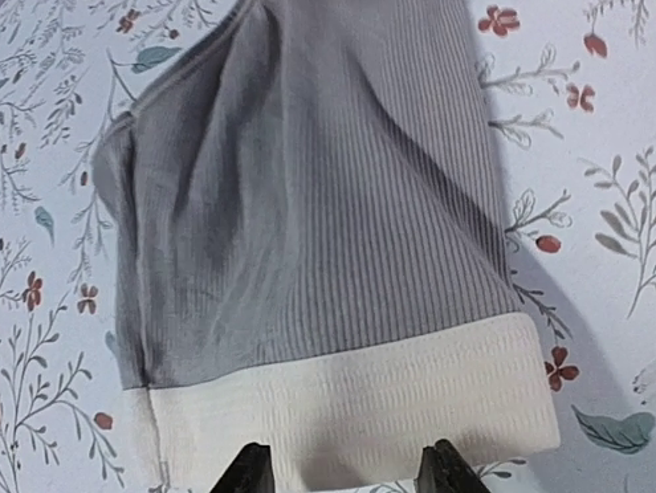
From the camera, how far is point (x=101, y=451)?
16.2 centimeters
Estimate the real-world distance between point (x=101, y=451) and point (x=591, y=477).
18.3 centimeters
distance camera point (x=322, y=236)
12.0 centimeters
Calculate the distance from point (x=396, y=163) to point (x=322, y=236).
3.1 centimeters
Okay, point (x=396, y=163) versus point (x=233, y=484): which one's closer to the camera?
point (x=233, y=484)
From this vantage point, how far off is point (x=384, y=403)?
10.4 centimeters
How far apart are point (x=233, y=484) and point (x=384, y=403) in real space, point to point?
4.3 centimeters
For this image, determine the depth of point (x=542, y=473).
11.2 centimeters
